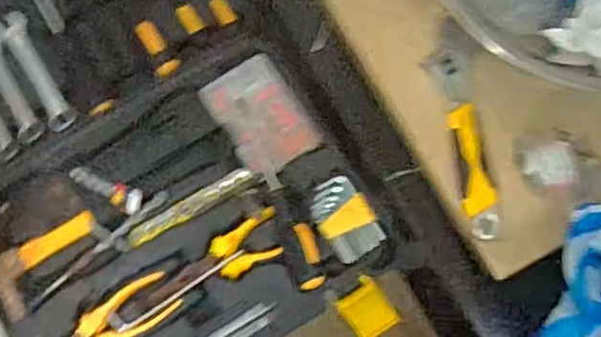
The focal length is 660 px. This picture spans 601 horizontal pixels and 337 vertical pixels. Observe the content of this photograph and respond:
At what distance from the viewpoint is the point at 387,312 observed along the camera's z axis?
0.660m

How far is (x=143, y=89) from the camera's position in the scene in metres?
0.663

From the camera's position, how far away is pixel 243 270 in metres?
0.634

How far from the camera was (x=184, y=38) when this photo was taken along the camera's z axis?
0.677m

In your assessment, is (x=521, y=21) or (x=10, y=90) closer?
(x=521, y=21)

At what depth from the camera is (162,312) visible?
62.1 centimetres

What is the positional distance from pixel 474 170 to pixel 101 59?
38.3 centimetres

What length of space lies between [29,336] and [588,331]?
0.488 meters

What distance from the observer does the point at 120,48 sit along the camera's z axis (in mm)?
671

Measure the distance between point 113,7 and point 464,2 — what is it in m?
0.352

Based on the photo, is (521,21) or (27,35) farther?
(27,35)

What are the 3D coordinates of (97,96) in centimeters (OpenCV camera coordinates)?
(-20.5, -7.3, 66.6)

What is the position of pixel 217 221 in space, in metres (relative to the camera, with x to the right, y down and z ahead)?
(-0.080, 0.051, 0.641)

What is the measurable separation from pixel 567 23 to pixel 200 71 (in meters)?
0.348

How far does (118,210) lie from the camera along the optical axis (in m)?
0.632

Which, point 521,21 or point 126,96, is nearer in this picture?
point 521,21

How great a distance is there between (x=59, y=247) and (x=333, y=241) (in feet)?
0.862

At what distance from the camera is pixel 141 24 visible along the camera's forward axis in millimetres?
669

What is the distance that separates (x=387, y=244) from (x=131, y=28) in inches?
13.25

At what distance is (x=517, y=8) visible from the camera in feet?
1.975

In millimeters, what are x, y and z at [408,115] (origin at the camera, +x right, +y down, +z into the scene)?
(97, -47, 594)
